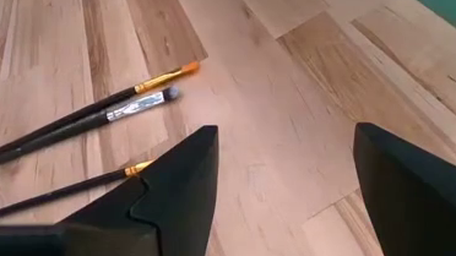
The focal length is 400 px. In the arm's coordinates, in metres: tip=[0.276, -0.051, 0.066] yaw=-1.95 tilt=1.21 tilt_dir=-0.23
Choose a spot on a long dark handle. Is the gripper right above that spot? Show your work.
Long dark handle: pixel (120, 96)
Going straight down, the gripper lands at: (352, 250)
Offset right in the image ≈ -0.138 m
Offset up in the image ≈ 0.123 m
Image right, in the arm's axes = (cos(yaw), sin(yaw)) = (cos(-1.95), sin(-1.95)) = (-0.370, -0.929)
Image up, in the arm's axes = (-sin(yaw), cos(yaw)) = (0.929, -0.370)
Move = offset right × image right + offset up × image up = -0.138 × (-0.370, -0.929) + 0.123 × (0.929, -0.370) = (0.165, 0.083) m
Target = tip + move = (0.276, -0.051) + (0.165, 0.083) = (0.441, 0.032) m
Distance to move = √(0.165² + 0.083²) = 0.185 m
Lined up (within 0.02 m)? 0.185 ≥ 0.02, so no
